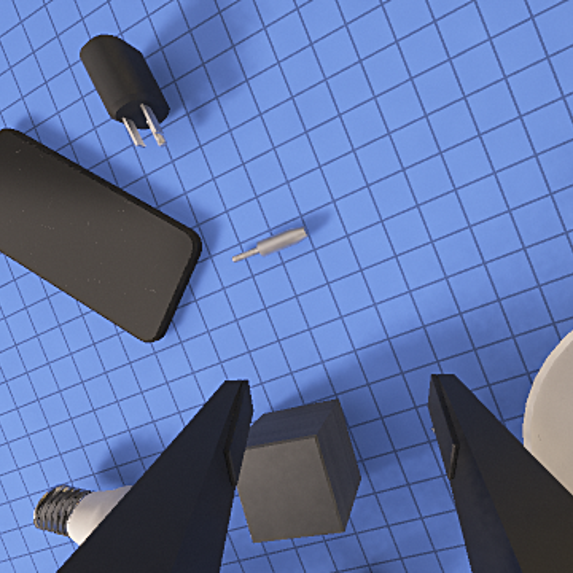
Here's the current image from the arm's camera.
Q1. How far apart are the fingertips and the charger @ <126, 86> (centimetres)?
A1. 18.2 centimeters

Q2. the block @ <298, 473> relative to the jaws, all three axes please
Report lengths in centimetres.
A2. left: 1.9 centimeters, down: 5.9 centimeters, forward: 1.2 centimeters

Q3. how much further forward from the gripper tips to the phone @ <85, 234>
Report lengths in centimetres.
A3. 12.1 centimeters

Q4. To center the phone @ <85, 234> on the gripper's axis, what sideways and vertical motion is required (centimetres)?
A4. left: 15.0 centimeters, up: 1.5 centimeters

Q5. Exercise: find the lateral displacement from the fingertips to the plug @ <274, 242>. Report lengths in centimetres.
A5. left: 3.3 centimeters

Q6. The spot at <222, 376>: left or right of the hand?
A6. left

Q7. How far forward is the plug @ <274, 242>, measured from the fingertips along where the gripper points (centimetres)?
A7. 9.2 centimeters

Q8. how far ahead of the gripper tips is the spot at <222, 376> along its axis
Report lengths in centimetres.
A8. 7.8 centimeters

